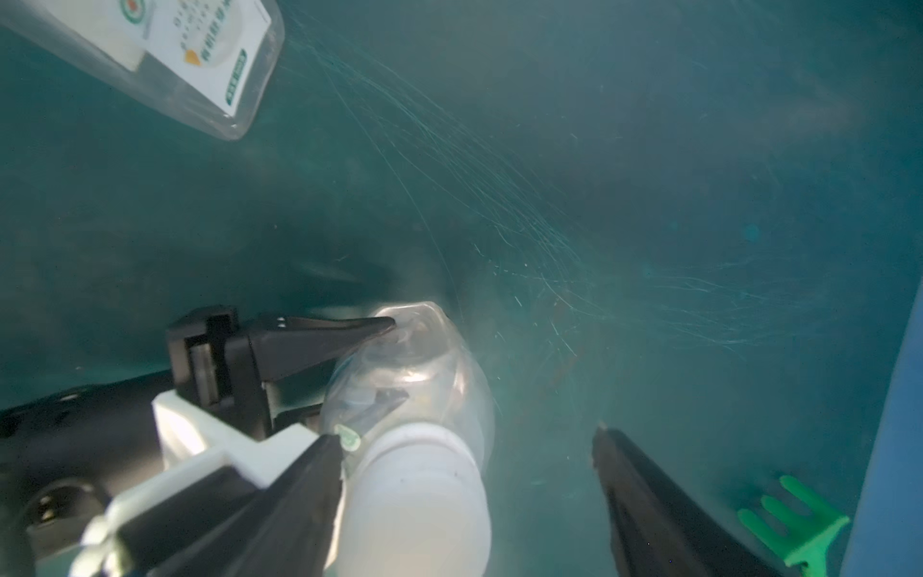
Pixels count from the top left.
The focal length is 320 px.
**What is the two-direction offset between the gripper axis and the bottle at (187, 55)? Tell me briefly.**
About 0.132 meters left and 0.105 meters up.

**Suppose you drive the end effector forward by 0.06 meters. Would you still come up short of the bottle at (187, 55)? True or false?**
True.

